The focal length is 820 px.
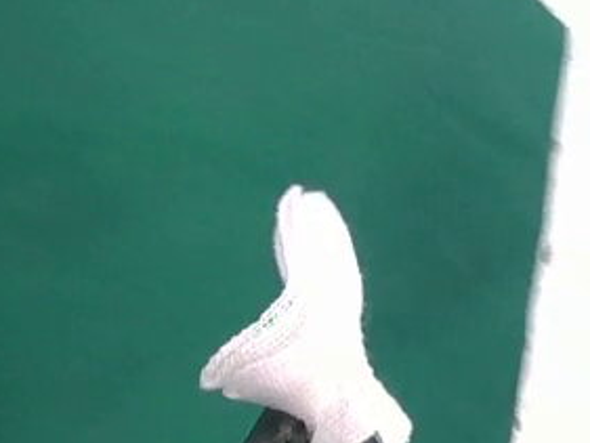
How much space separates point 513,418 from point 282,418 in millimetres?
375

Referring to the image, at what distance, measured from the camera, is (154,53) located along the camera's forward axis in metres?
0.265

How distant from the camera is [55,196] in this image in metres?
0.241

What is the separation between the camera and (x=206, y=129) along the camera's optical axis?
28.2 cm

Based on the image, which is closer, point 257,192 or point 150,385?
point 150,385

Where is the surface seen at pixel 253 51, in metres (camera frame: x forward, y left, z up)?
(0.297, 0.014, 0.060)

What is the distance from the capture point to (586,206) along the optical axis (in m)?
0.536

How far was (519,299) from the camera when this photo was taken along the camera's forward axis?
1.512 ft

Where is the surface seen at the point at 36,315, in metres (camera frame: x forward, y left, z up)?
(0.238, 0.073, -0.027)

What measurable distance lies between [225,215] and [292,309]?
0.172m

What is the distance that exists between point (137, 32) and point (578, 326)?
0.385m

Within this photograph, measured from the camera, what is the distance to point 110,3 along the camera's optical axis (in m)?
0.252

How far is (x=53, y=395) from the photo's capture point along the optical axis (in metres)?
0.243

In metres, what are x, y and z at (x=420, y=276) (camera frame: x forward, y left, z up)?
(0.384, -0.060, -0.026)

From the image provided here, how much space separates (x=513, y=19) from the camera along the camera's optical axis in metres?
0.440

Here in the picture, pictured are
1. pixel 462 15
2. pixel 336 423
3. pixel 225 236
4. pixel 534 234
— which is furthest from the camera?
pixel 534 234

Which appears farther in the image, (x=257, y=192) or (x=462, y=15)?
(x=462, y=15)

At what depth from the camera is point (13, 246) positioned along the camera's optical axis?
9.15 inches

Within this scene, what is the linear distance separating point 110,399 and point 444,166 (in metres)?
0.206

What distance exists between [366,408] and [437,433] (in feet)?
0.974

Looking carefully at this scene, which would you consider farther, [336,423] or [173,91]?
[173,91]

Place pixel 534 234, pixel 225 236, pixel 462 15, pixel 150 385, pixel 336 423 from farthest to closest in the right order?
1. pixel 534 234
2. pixel 462 15
3. pixel 225 236
4. pixel 150 385
5. pixel 336 423

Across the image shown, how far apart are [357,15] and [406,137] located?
0.061 meters
